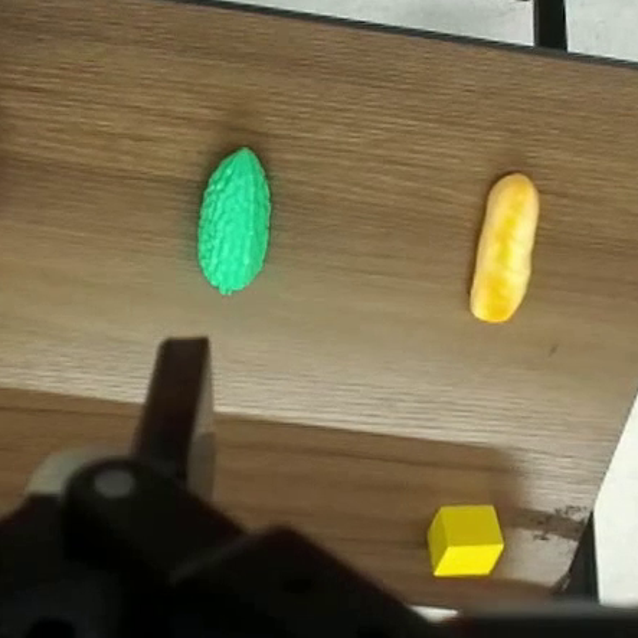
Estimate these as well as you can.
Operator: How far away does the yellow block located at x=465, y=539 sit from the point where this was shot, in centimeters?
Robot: 78.2 cm from the camera.
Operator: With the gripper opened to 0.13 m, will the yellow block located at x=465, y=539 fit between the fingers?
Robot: yes
